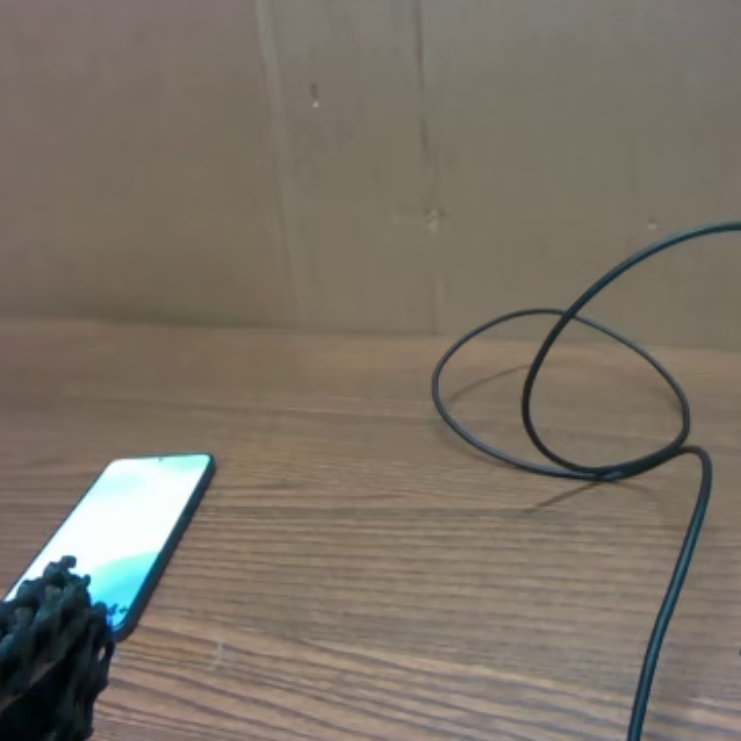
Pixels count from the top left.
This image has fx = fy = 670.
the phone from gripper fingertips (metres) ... 0.358
